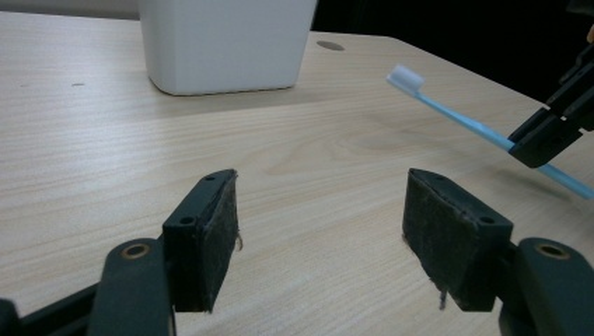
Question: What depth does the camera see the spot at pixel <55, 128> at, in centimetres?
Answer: 19.2

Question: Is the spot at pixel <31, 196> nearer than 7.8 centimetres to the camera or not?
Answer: no

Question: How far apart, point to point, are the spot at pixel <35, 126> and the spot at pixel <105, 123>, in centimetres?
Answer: 3.8

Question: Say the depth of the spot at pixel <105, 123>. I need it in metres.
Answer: 0.207

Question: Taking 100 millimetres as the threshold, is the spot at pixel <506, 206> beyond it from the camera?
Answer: yes

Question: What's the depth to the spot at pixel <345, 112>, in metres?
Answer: 0.305

